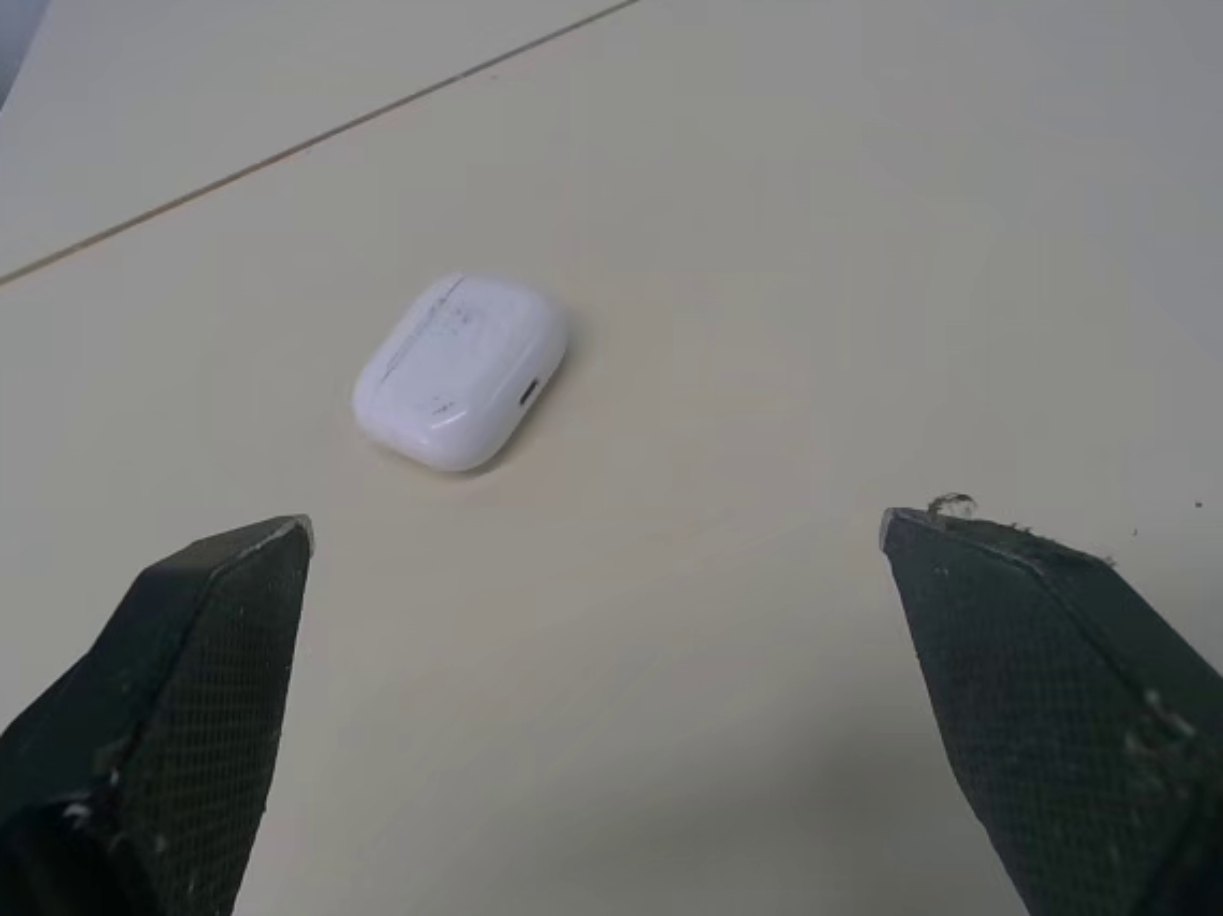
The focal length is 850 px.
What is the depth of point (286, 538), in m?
0.09
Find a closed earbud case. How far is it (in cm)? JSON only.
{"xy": [458, 373], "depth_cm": 19.1}
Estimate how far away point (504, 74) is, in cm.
29.2
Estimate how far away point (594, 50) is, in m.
0.28
